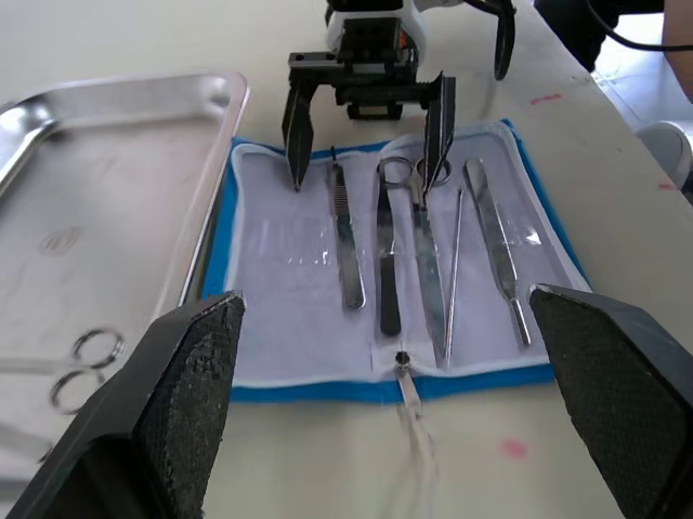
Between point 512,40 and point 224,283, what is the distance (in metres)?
0.23

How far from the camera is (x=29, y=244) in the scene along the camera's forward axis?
0.931 ft

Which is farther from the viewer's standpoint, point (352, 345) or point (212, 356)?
point (352, 345)

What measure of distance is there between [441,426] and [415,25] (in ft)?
0.71

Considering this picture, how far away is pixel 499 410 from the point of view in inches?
6.26

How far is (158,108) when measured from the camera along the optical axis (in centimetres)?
32.9

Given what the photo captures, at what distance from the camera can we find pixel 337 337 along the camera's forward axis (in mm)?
189

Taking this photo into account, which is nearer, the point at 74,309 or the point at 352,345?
the point at 352,345

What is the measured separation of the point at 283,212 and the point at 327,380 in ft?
0.34

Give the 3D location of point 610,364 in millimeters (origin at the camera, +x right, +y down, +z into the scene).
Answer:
(45, 18, 72)

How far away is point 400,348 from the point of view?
0.18 m

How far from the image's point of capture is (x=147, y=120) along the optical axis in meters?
0.33

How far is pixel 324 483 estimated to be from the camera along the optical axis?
0.508 ft

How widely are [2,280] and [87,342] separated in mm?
98

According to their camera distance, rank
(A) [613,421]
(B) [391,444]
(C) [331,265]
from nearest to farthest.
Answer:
(A) [613,421] < (B) [391,444] < (C) [331,265]

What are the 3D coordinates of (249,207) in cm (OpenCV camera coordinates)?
(-5.6, -3.0, 24.7)

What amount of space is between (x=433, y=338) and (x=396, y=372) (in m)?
0.02

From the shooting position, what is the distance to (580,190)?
0.22 metres

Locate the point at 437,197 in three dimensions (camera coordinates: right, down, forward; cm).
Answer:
(4.9, -3.3, 23.0)

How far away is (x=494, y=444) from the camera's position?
0.15m

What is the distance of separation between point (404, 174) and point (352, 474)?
16.0 cm

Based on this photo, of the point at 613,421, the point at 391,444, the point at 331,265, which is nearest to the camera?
the point at 613,421

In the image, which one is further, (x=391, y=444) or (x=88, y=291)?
(x=88, y=291)
